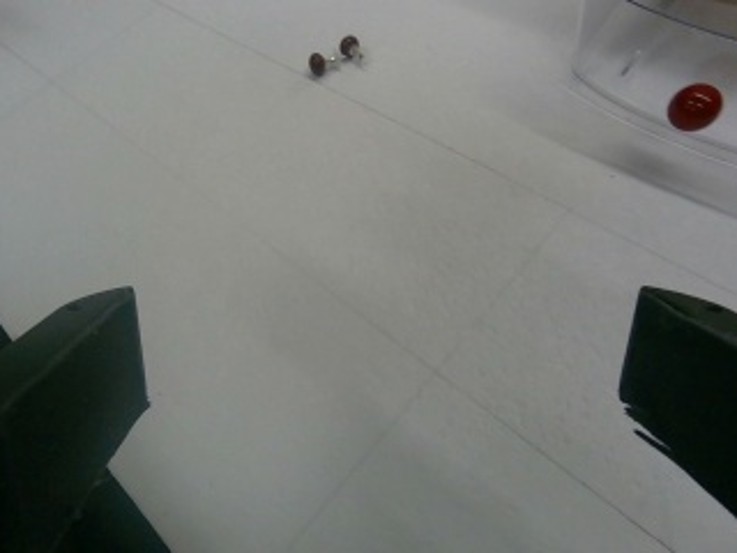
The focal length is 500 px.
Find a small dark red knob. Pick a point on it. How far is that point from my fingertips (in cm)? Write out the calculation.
Where the fingertips would meet: at (375, 305), depth ≈ 11.2 cm
Small dark red knob: at (694, 107), depth ≈ 18.6 cm
Ahead = object depth - fingertip depth = 18.6 - 11.2 = 7.4 cm
Right of the fingertips ≈ 12.5 cm
Down from the fingertips ≈ -7.0 cm
Total distance = √(ahead² + right² + down²) = √(7.4² + 12.5² + (-7.0)²) = 16.1 cm
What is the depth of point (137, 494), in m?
0.184
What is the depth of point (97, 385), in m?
0.075
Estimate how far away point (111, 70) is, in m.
0.315
